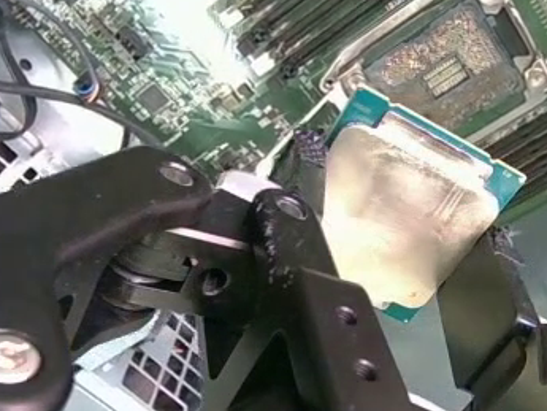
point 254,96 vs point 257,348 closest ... Point 257,348
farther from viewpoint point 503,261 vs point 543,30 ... Point 543,30
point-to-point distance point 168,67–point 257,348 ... 23.9 cm
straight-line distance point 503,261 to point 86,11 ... 23.6 cm
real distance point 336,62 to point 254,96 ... 4.4 cm
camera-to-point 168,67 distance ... 31.2 cm
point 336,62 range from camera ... 29.7 cm
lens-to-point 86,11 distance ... 30.3 cm
